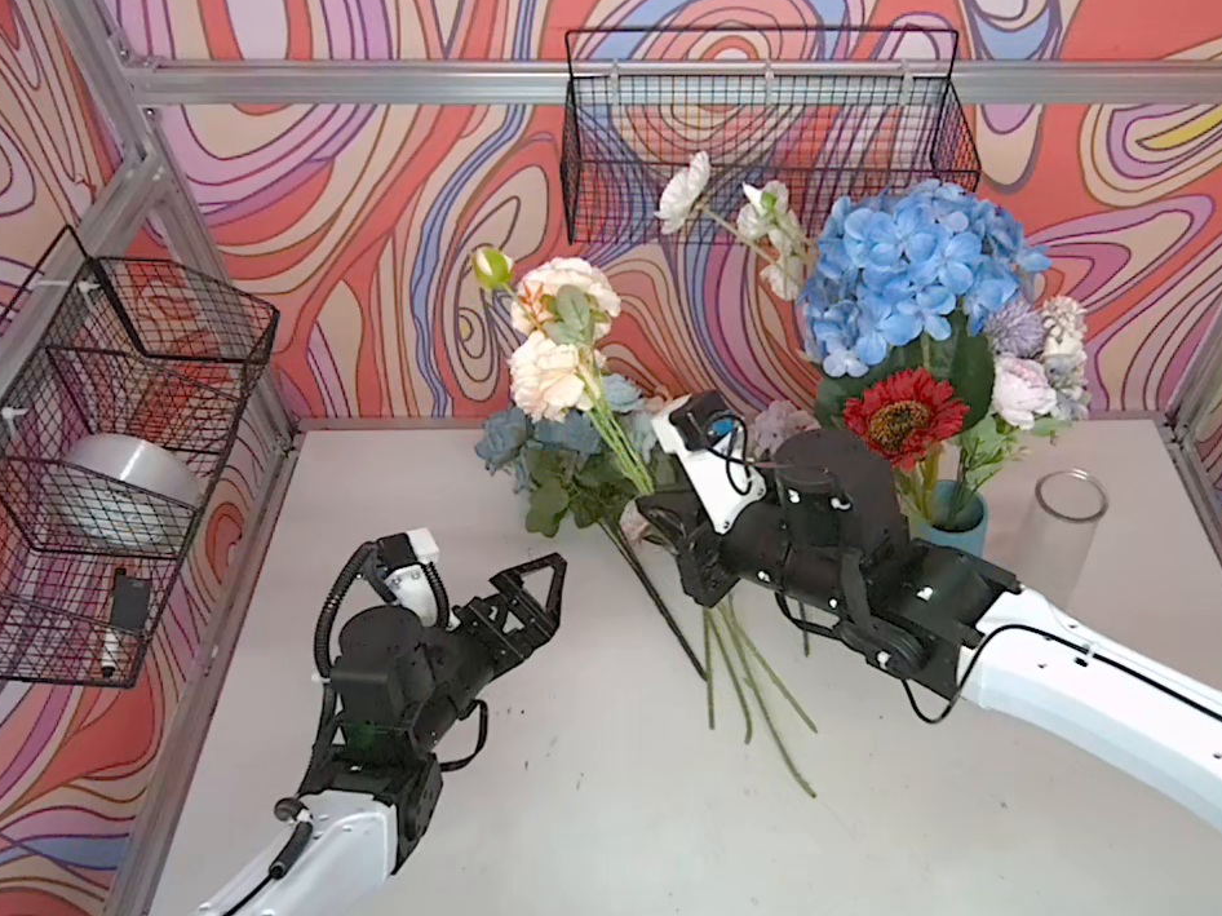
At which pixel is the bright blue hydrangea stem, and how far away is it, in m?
(902, 261), 0.673 m
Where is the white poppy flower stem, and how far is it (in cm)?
(762, 222), 80.7 cm
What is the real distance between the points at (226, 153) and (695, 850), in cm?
85.5
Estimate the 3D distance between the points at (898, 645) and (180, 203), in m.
0.890
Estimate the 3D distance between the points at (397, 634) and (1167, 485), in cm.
98.1
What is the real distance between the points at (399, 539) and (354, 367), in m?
0.519
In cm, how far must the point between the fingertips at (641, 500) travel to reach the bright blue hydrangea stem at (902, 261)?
26.3
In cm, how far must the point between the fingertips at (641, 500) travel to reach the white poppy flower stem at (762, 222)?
26.6
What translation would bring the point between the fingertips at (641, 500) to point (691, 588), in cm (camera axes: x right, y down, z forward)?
4.0, 6.4, -6.8
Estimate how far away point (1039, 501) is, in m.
0.904
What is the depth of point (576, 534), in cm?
111.7
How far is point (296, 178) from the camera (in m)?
1.015
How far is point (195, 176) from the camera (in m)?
1.006
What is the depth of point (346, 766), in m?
0.658
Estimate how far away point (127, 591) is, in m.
0.746
